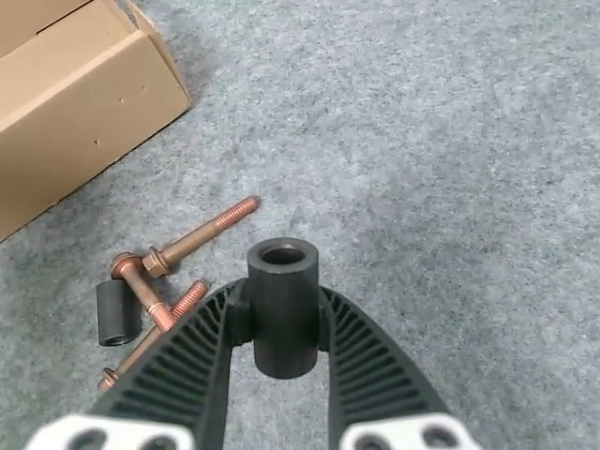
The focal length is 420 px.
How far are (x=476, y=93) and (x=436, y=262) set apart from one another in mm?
120

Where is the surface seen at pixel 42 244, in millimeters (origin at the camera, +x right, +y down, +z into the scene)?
(-177, 13, 283)

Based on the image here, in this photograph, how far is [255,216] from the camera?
264 mm

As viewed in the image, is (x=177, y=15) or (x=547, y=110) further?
(x=177, y=15)

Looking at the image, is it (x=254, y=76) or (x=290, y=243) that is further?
(x=254, y=76)

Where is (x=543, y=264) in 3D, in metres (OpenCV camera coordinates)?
(0.123, 0.021, 0.223)

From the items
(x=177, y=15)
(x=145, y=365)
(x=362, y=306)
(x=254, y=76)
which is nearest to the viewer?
(x=145, y=365)

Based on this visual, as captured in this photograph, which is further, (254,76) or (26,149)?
(254,76)

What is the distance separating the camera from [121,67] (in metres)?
0.248

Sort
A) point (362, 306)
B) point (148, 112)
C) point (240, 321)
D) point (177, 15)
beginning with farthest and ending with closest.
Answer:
point (177, 15) > point (148, 112) > point (362, 306) > point (240, 321)

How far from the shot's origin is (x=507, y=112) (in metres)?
0.264

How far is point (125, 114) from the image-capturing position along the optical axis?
272 millimetres

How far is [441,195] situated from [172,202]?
17.1cm

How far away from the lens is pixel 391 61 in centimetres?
29.7

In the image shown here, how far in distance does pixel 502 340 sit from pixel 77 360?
0.765 feet

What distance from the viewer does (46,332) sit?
25.5cm

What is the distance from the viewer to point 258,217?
0.263 meters

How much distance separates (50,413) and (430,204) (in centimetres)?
24.5

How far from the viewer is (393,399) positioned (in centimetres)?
8.4

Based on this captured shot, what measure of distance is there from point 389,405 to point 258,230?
0.610 ft

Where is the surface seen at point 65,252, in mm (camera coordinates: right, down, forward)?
(-159, 18, 277)

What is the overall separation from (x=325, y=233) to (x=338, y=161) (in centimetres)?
5.0

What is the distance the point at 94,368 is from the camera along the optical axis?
0.241 metres
